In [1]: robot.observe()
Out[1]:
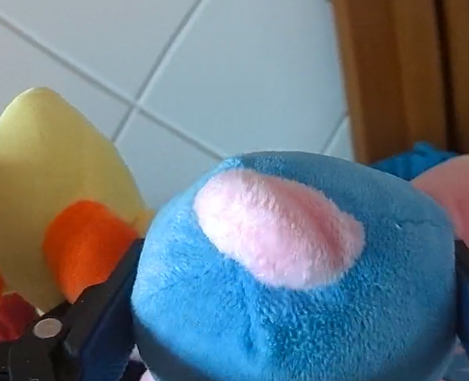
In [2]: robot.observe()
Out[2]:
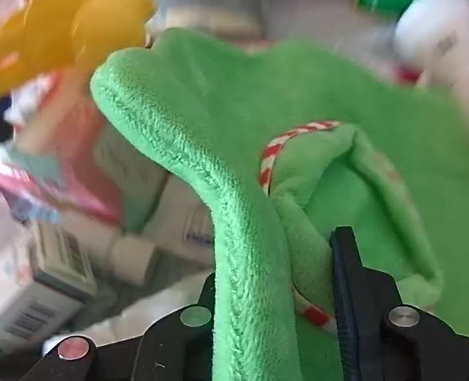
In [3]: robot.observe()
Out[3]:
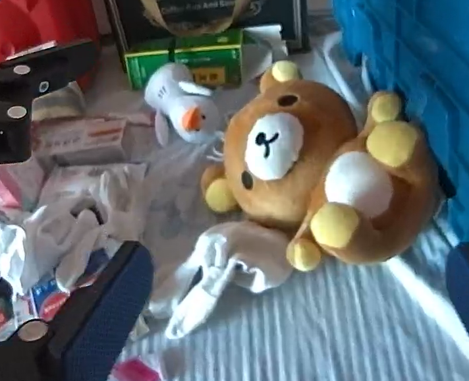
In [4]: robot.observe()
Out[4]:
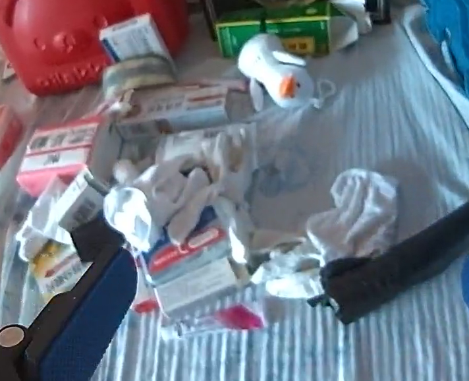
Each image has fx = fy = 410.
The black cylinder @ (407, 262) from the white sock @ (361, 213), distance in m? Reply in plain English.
A straight line from the black cylinder @ (407, 262) to the white sock @ (361, 213) would be 0.068 metres long.
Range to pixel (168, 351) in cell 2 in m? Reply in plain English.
Looking through the camera, pixel (168, 351) in cell 2 is about 0.075 metres away.
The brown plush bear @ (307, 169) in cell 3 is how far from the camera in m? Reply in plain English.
The brown plush bear @ (307, 169) in cell 3 has a depth from the camera of 0.278 metres.
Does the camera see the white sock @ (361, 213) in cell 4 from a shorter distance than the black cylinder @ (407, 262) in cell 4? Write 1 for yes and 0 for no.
0
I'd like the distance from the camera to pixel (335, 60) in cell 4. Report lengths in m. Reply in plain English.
The estimated depth of pixel (335, 60) in cell 4 from the camera is 0.497 metres.
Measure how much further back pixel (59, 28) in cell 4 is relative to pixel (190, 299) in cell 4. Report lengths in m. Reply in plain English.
The extra depth of pixel (59, 28) in cell 4 over pixel (190, 299) in cell 4 is 0.153 metres.
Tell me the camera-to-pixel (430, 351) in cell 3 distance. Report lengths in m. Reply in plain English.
Pixel (430, 351) in cell 3 appears at a camera distance of 0.247 metres.
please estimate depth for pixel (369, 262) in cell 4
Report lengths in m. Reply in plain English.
The camera sees pixel (369, 262) in cell 4 at a depth of 0.295 metres.
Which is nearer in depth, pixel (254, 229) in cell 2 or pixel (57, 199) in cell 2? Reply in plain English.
Of pixel (254, 229) in cell 2 and pixel (57, 199) in cell 2, the camera is closer to pixel (254, 229) in cell 2.
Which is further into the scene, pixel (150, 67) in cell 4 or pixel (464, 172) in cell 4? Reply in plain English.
Depth comparison of pixel (150, 67) in cell 4 and pixel (464, 172) in cell 4: the farther is pixel (150, 67) in cell 4.
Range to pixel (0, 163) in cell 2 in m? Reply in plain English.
The z-distance from the camera to pixel (0, 163) in cell 2 is 0.197 metres.
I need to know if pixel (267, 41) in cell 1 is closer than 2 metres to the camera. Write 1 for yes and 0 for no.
1
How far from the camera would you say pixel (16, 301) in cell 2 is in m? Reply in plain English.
The depth of pixel (16, 301) in cell 2 is 0.143 metres.
